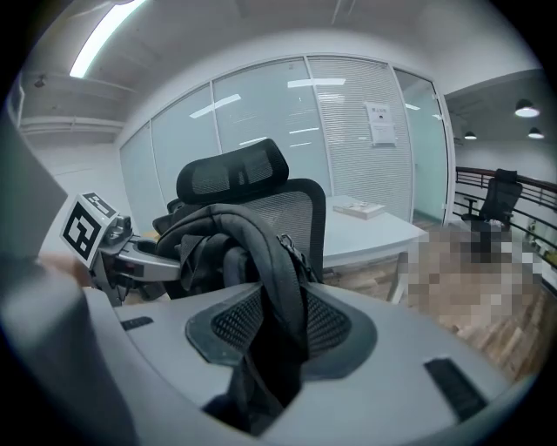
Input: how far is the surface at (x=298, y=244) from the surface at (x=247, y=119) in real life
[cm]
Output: about 136.1 cm
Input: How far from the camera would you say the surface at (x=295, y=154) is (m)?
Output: about 1.202 m
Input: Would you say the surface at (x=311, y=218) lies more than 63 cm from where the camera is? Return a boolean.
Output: false
